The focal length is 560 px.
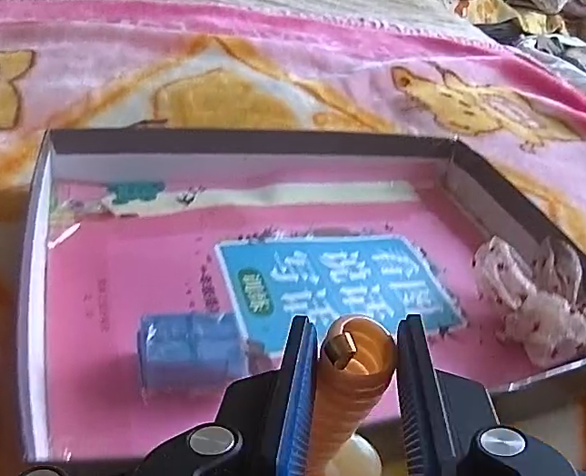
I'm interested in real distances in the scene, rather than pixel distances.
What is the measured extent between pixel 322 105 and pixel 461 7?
1.26 m

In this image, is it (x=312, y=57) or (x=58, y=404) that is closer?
(x=58, y=404)

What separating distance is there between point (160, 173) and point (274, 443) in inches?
11.77

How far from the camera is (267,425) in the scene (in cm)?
8.1

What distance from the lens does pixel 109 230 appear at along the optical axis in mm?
306

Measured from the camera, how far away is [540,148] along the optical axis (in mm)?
527

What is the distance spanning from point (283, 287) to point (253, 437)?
213 mm

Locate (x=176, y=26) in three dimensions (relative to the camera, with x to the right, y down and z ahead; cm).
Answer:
(-14.1, -24.4, 61.5)

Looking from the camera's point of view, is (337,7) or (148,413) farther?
(337,7)

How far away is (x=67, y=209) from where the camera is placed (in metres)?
0.31

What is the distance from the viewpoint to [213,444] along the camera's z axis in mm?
76

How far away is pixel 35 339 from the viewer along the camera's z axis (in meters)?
0.22

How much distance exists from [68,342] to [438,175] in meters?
0.30

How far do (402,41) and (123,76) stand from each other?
44.4cm

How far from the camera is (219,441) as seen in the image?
0.251 feet

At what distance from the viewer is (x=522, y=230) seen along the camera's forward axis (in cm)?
35.5

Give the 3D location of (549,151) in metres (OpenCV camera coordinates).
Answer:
(0.264, -0.088, 0.531)

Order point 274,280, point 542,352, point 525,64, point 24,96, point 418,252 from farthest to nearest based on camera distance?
point 525,64, point 24,96, point 418,252, point 274,280, point 542,352

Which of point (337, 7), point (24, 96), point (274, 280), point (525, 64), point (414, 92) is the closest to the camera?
point (274, 280)

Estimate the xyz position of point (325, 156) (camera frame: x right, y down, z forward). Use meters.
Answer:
(0.023, -0.057, 0.390)

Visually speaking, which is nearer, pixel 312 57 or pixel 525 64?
pixel 312 57

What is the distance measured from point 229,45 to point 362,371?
1.754 ft

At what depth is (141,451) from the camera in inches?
7.93
